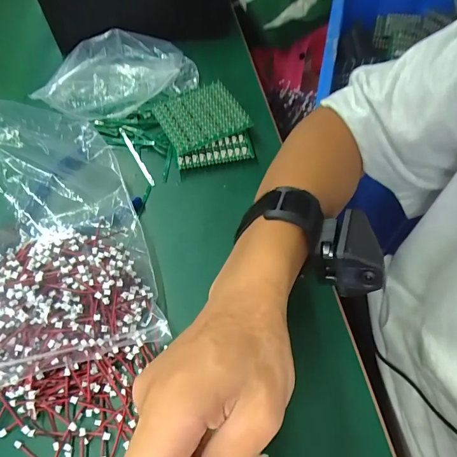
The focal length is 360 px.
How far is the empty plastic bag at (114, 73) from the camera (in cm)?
41.7
